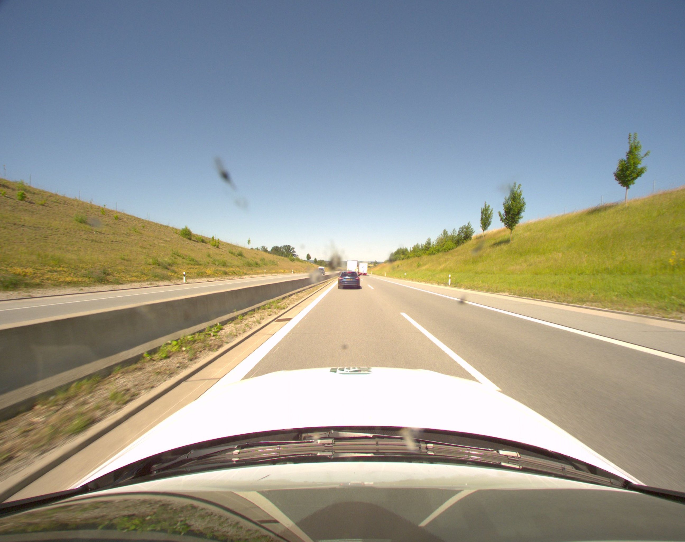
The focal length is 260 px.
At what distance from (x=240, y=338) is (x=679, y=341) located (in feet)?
30.5

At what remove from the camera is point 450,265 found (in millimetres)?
37544

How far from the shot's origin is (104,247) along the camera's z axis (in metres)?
25.5

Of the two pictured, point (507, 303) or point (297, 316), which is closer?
point (297, 316)

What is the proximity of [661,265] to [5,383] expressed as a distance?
1938cm

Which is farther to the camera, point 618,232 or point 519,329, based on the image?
point 618,232

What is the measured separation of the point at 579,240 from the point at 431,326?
71.1ft

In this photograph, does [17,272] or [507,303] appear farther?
[17,272]

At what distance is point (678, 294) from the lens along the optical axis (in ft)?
30.4

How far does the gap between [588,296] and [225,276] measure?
127 ft

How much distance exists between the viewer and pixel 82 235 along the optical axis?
84.6 feet

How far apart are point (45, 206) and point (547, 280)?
4816cm

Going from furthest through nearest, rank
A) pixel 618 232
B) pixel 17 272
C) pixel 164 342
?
pixel 618 232 → pixel 17 272 → pixel 164 342

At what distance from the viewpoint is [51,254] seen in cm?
1878

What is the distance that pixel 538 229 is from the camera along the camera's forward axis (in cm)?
3235

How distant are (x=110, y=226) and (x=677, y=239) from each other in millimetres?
51408

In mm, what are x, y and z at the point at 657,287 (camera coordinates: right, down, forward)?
(12205, 708, 10072)

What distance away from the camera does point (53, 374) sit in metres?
2.96

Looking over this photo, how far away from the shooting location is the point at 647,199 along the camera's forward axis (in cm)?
2195

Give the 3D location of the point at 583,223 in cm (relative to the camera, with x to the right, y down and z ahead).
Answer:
(2254, -428, 2441)

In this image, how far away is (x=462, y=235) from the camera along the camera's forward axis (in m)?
55.9

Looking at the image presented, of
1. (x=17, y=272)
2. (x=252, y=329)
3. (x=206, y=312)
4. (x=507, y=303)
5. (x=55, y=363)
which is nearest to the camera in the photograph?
(x=55, y=363)

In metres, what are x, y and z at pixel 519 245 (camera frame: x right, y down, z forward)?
(18.90, -2.56, 28.05)
